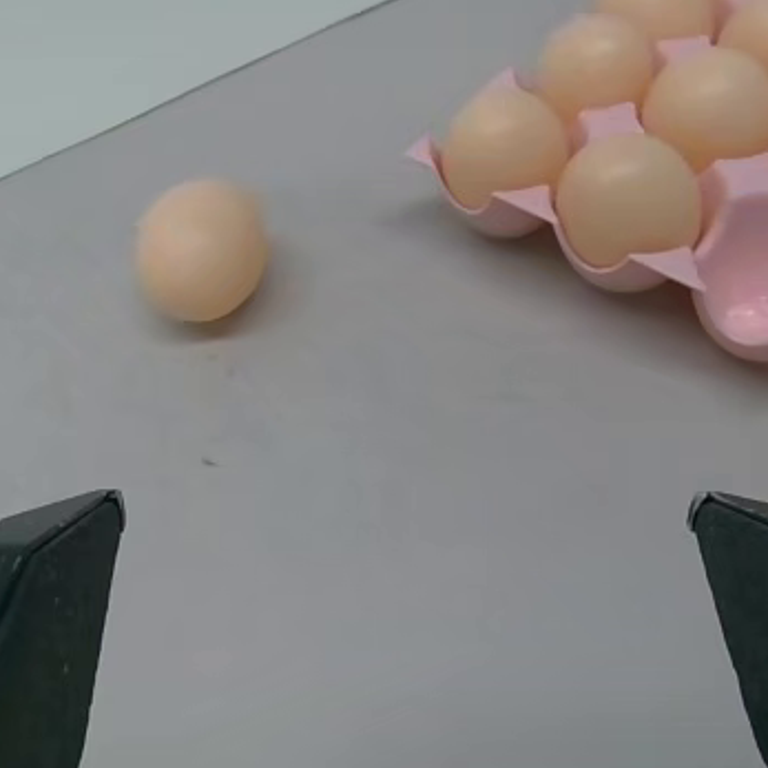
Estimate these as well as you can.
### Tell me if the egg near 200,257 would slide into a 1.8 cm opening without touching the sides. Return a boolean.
False

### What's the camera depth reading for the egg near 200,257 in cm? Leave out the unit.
24.0

